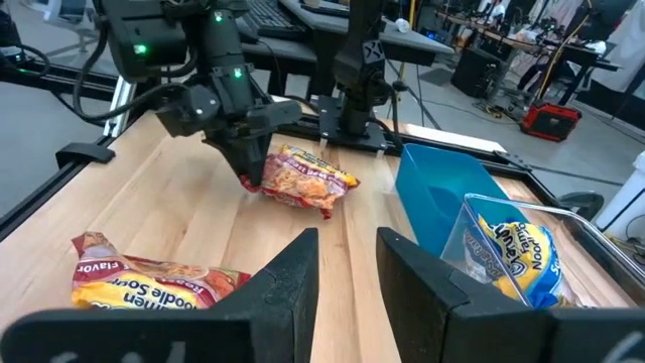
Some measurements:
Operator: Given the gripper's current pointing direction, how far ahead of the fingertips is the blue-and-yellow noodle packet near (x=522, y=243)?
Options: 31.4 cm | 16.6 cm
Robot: 16.6 cm
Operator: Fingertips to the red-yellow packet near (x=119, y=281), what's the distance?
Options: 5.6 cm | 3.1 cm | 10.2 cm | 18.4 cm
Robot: 18.4 cm
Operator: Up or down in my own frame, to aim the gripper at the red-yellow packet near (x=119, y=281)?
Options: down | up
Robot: down
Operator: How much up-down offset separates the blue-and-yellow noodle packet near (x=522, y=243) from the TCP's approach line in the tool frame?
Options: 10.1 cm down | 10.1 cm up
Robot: 10.1 cm down
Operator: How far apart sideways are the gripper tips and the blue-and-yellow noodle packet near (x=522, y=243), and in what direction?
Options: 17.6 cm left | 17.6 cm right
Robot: 17.6 cm right
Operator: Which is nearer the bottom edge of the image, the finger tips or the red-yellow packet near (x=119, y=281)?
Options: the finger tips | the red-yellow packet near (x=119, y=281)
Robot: the red-yellow packet near (x=119, y=281)
